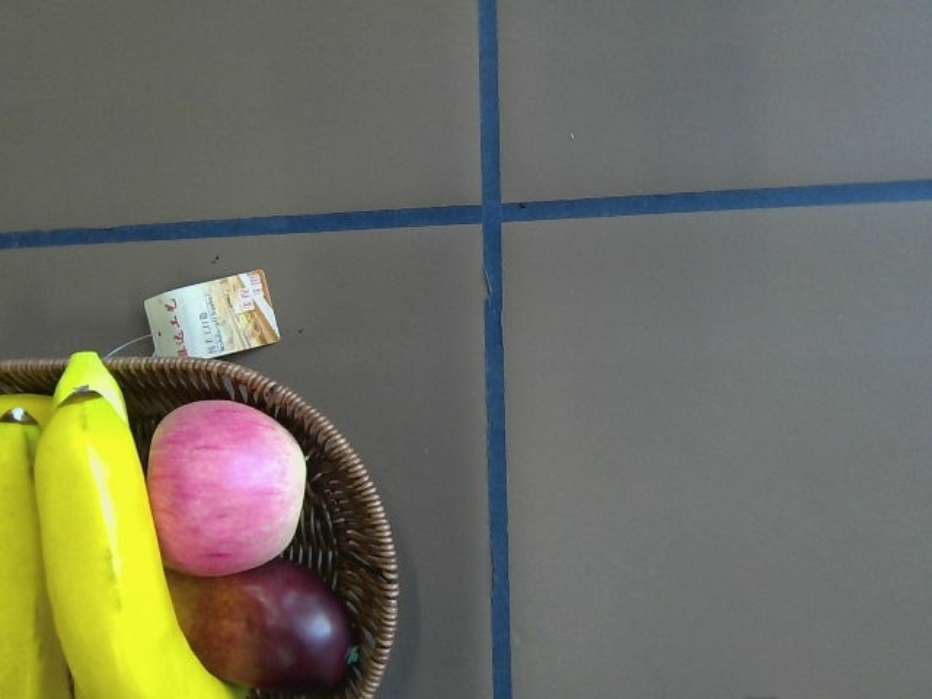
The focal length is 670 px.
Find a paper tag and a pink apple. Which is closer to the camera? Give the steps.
Paper tag: pixel (213, 315), depth ≈ 37.5 cm
Pink apple: pixel (224, 485), depth ≈ 29.5 cm
Comparison: 29.5 < 37.5
Closer to the camera: pink apple
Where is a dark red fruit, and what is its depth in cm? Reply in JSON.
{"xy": [270, 625], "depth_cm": 31.6}
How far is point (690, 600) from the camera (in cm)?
35.4
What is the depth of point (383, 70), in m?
0.366
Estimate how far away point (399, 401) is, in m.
0.371
